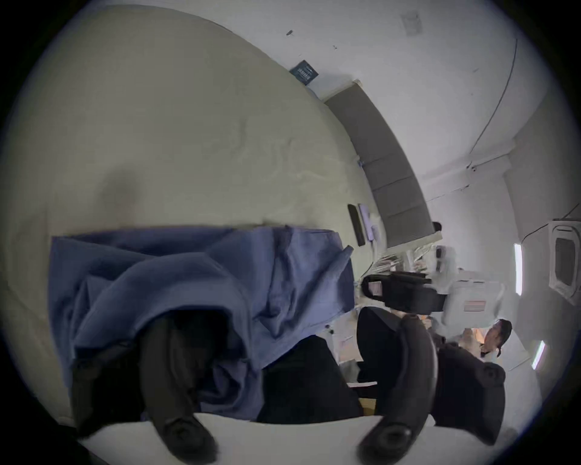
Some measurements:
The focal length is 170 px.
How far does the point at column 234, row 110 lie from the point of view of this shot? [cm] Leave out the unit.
24
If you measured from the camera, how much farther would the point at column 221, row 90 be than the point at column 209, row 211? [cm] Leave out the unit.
5
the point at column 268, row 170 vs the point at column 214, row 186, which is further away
point at column 268, row 170
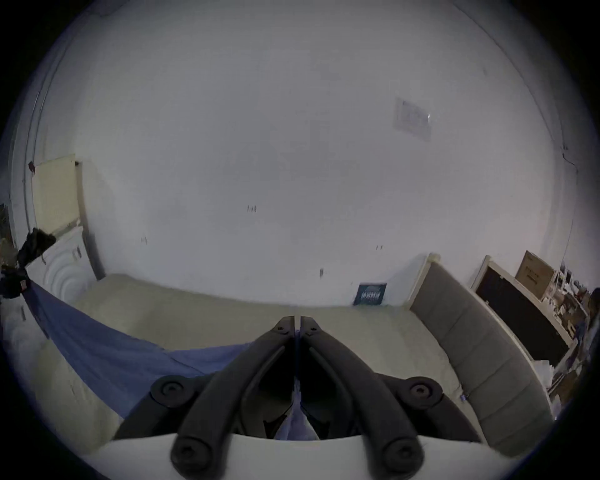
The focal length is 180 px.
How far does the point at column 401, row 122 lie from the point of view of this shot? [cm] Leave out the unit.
60
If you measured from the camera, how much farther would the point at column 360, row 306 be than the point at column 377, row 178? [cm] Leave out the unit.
25
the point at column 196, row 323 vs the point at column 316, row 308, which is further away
point at column 316, row 308
